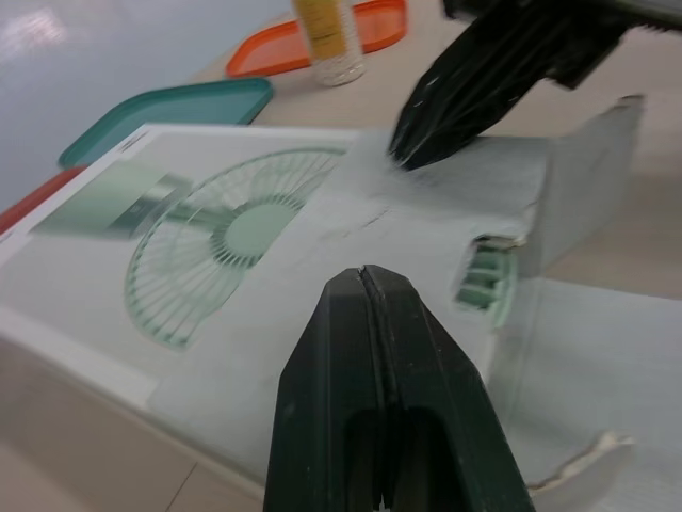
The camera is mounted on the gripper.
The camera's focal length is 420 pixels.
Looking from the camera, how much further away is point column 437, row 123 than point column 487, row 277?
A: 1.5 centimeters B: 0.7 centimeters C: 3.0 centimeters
C
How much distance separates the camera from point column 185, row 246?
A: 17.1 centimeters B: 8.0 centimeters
A
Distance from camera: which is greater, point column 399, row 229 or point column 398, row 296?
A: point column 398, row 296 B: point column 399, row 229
B
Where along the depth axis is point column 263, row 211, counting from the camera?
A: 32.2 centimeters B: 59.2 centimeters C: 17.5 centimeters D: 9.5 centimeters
C
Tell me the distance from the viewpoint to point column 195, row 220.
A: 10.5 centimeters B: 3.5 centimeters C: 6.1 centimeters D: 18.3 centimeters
D
